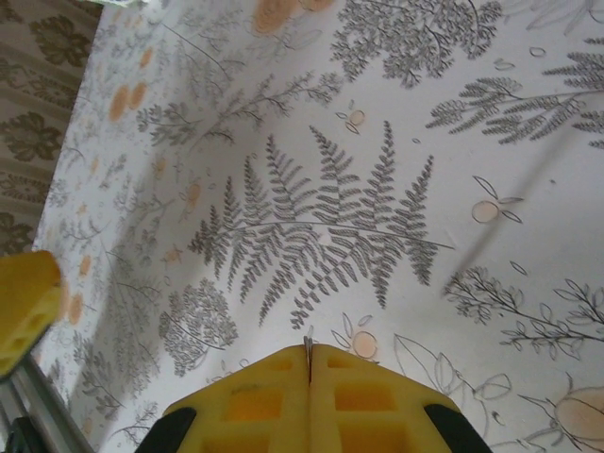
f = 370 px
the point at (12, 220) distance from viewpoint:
49.8 centimeters
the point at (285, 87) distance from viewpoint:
20.7 centimeters
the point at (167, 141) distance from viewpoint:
28.4 centimeters
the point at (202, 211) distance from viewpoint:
23.3 centimeters
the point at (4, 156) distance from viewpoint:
48.2 centimeters
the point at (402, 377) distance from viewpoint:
7.3 centimeters
